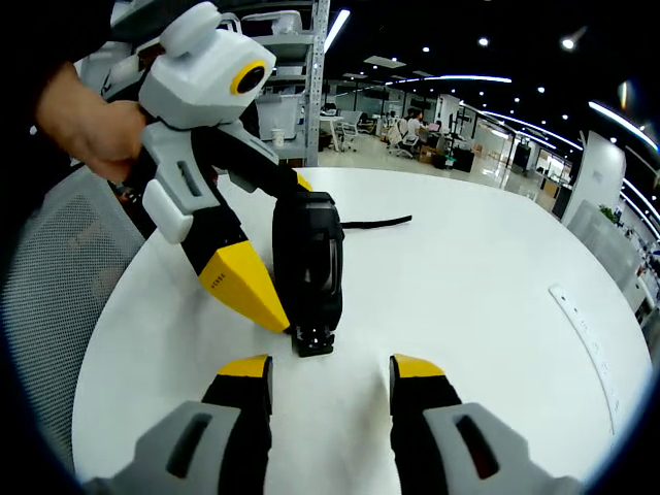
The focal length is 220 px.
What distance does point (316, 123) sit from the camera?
0.797 meters

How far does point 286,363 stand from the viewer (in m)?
0.133

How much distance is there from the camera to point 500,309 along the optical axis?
0.176m

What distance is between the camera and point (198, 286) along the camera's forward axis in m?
0.179

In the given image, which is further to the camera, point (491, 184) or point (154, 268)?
point (491, 184)

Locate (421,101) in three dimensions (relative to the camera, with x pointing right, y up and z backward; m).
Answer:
(2.471, 4.392, -4.735)

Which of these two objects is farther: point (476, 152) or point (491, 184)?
point (476, 152)

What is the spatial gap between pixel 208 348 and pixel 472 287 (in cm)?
25.6

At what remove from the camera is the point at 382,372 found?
0.131m

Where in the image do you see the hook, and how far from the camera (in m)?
[311, 340], 0.136 m

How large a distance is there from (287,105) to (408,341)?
3.777 ft

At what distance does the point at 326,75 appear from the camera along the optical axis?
466.2 centimetres

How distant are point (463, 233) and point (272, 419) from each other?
0.331m

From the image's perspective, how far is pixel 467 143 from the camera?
3.969m

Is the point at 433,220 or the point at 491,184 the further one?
the point at 491,184

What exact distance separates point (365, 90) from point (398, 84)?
1007 millimetres

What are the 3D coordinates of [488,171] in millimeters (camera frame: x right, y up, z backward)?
(3865, 2105, -4201)

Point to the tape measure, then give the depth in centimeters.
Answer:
(307,257), 12.2 centimeters

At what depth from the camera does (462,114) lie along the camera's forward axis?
171.80 inches
